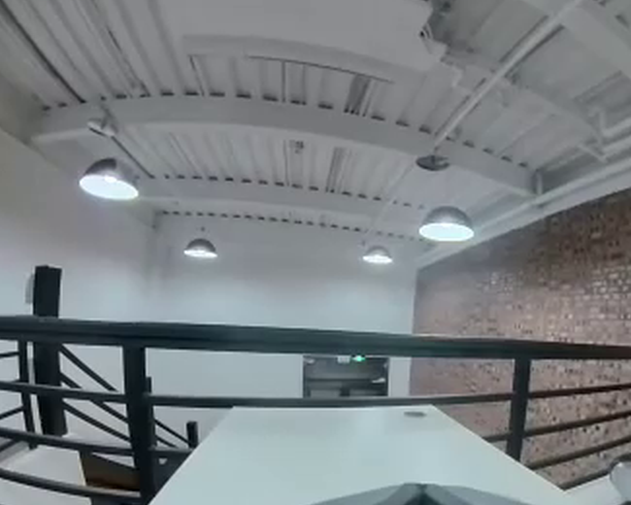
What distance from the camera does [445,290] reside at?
4.709m

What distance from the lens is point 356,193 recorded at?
470.0 cm

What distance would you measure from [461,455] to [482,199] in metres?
4.270

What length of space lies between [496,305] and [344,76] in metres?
3.070

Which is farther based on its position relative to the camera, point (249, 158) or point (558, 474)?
point (249, 158)

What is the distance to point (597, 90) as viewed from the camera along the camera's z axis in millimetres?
1573

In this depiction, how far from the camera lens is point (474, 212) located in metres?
4.132

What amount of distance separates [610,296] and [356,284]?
4.553 m

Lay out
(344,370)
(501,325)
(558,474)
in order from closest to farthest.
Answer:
1. (558,474)
2. (501,325)
3. (344,370)

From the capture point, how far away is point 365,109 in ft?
9.229

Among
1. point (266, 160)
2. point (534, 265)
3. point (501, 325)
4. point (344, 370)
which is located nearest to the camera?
point (534, 265)

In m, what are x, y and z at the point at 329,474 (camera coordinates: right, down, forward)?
(-0.001, 0.352, 0.394)

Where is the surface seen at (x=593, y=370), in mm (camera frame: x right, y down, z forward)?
(2351, 900, 1627)

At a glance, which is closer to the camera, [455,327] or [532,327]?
[532,327]

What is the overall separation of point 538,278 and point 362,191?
2.872m

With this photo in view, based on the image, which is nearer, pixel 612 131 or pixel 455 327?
pixel 612 131

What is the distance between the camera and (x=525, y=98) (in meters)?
1.840

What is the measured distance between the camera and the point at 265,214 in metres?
5.960

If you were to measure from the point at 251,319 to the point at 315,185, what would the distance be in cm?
271.6

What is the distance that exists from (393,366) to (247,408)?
18.844 ft

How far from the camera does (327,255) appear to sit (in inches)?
236.19

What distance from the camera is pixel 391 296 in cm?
582.7

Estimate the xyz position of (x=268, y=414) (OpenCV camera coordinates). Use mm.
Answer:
(-145, 415, 725)
